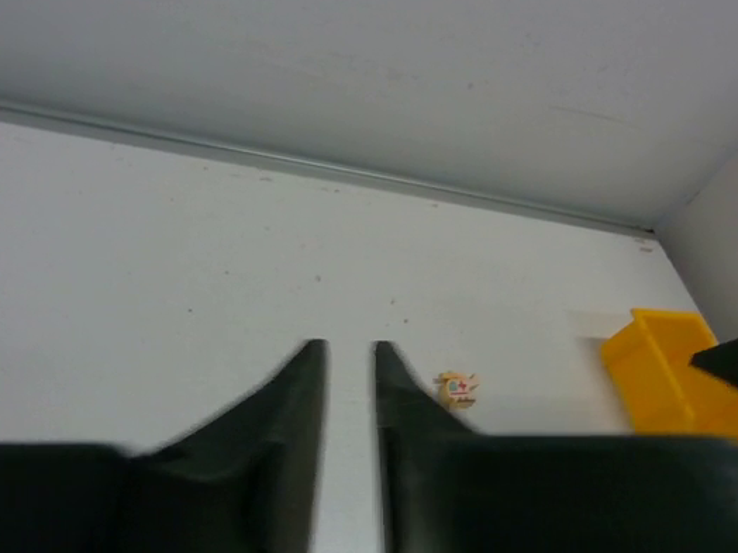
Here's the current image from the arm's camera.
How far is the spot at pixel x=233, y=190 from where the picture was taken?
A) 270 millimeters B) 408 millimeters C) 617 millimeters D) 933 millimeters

C

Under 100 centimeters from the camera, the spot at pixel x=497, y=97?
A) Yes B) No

A

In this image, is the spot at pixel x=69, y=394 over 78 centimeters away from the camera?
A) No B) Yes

A

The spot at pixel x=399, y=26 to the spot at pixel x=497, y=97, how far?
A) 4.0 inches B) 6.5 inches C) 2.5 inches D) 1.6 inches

B

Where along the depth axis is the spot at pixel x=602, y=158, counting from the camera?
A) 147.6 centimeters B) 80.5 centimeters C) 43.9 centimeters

B

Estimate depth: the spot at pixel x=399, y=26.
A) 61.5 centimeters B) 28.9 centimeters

A

